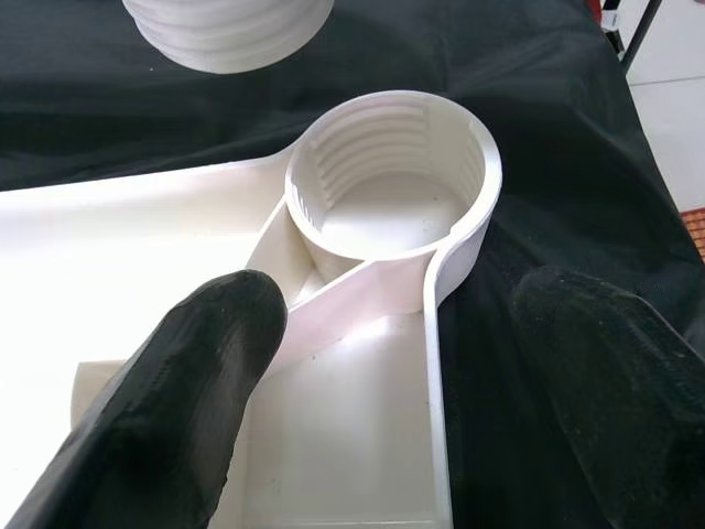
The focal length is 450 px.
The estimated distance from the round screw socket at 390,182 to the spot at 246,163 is 1.8 inches.
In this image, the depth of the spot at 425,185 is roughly 5.6 inches.
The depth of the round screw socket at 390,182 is 5.8 inches.
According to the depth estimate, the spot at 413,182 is 5.7 inches from the camera.
